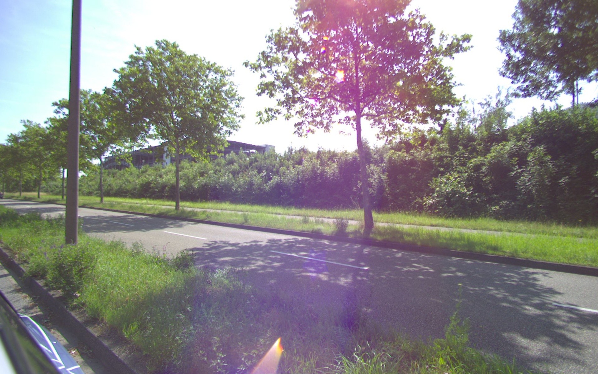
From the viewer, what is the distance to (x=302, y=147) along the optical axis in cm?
3764

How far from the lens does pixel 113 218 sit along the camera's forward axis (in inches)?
750

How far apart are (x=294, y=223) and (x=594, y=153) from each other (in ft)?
59.7

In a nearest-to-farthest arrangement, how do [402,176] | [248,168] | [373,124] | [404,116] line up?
[404,116] < [373,124] < [402,176] < [248,168]

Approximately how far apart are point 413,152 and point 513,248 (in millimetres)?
19785

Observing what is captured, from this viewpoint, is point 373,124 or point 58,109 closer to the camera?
point 373,124

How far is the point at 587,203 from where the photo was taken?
16295 mm

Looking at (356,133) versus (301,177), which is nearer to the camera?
(356,133)

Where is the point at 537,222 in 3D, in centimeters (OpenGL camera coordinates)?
(1240, -183, -1582)

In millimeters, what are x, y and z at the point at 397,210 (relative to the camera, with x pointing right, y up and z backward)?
(7260, -1705, -21849)

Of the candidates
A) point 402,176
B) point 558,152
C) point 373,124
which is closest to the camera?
point 373,124

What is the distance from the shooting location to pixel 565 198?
16.4 m

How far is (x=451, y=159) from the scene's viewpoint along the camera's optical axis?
24.3 meters

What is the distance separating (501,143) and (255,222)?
1845 cm

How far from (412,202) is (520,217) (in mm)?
6352

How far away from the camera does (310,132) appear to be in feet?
47.7

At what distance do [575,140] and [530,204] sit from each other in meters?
5.47

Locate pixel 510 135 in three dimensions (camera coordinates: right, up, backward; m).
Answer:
(15.55, 3.51, -22.35)

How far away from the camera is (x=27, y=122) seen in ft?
165

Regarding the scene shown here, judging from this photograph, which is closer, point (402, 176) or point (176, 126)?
point (176, 126)

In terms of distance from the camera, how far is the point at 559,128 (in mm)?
19896

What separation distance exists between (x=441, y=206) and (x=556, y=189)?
594 centimetres

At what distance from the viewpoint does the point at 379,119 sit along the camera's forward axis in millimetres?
14884
